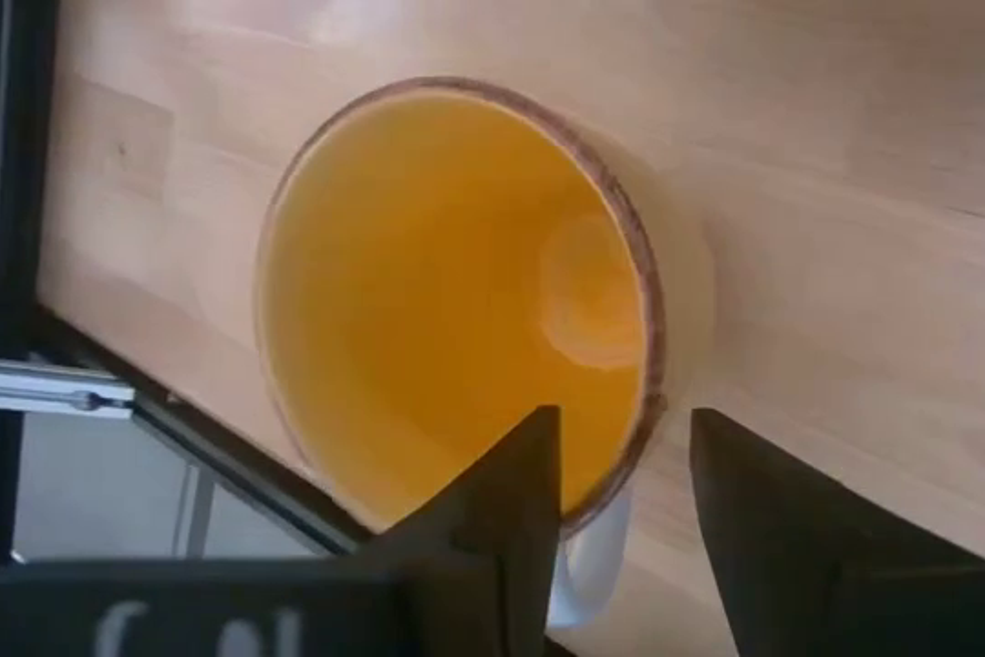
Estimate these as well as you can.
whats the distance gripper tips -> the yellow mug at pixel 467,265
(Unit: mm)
79 millimetres
